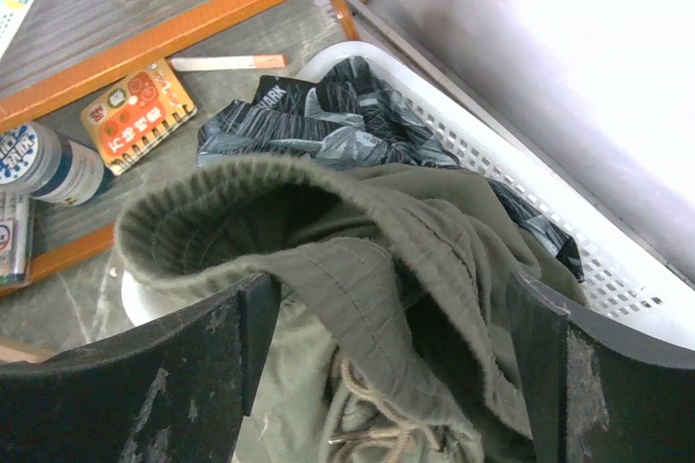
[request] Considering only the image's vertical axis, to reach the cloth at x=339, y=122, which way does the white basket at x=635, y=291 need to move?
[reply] up
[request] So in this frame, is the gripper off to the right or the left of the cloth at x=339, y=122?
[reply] right
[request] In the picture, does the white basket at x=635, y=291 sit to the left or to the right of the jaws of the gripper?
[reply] right
